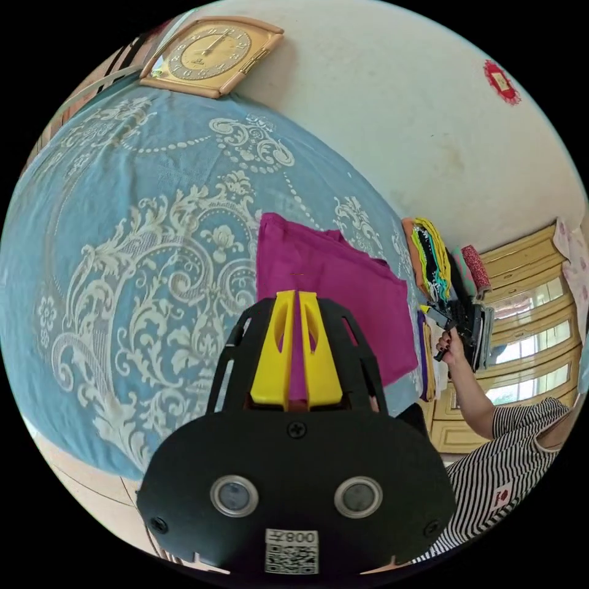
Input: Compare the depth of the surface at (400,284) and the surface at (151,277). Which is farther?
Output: the surface at (400,284)
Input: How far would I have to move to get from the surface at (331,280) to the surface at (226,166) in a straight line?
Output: ~32.5 cm
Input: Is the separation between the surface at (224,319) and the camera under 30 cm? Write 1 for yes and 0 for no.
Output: 1
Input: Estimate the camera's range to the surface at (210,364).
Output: ~19.0 cm
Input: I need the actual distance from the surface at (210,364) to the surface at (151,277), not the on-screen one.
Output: ~13.2 cm
